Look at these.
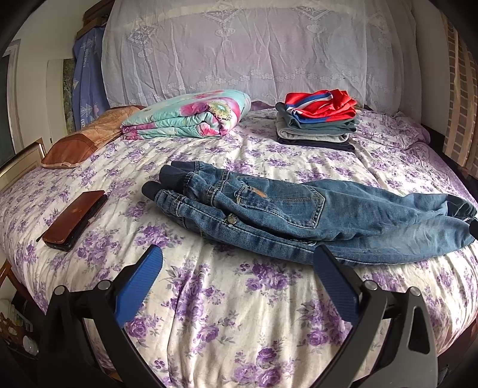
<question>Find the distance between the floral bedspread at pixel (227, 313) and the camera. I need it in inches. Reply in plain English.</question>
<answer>Somewhere near 5.9 in.</answer>
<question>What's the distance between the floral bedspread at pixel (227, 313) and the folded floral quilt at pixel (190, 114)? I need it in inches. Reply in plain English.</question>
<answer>Around 21.7 in.</answer>
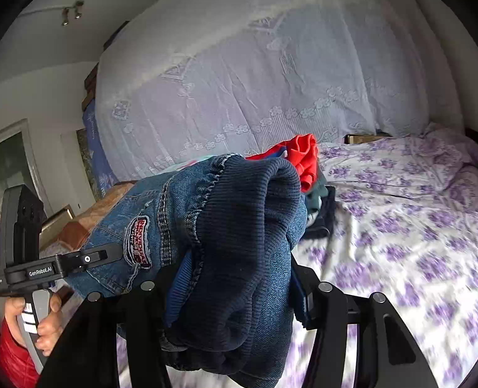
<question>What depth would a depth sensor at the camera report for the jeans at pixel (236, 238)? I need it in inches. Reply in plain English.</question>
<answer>3.6 in, roughly.</answer>
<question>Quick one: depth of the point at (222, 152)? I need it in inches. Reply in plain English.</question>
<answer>That's 33.0 in.</answer>
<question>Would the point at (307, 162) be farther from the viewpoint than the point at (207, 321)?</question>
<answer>yes</answer>
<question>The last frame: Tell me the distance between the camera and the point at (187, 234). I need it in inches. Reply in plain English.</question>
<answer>4.2 in, roughly.</answer>
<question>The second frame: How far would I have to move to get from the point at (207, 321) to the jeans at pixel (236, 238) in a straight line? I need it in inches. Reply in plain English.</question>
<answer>About 1.7 in.</answer>
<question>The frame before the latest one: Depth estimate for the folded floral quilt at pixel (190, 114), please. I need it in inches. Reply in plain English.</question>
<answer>Somewhere near 21.0 in.</answer>
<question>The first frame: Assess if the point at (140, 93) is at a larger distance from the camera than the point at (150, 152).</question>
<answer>yes</answer>
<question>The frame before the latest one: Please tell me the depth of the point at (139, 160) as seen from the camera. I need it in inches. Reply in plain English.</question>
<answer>Maybe 16.5 in.</answer>
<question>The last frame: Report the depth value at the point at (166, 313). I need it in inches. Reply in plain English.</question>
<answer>About 2.7 in from the camera.</answer>
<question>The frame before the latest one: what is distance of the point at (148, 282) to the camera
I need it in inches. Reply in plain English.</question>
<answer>The camera is 3.4 in from the point at (148, 282).</answer>
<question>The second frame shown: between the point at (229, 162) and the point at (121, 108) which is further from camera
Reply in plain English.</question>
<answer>The point at (121, 108), I'd say.</answer>
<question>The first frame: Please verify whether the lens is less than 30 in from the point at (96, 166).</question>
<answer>yes</answer>
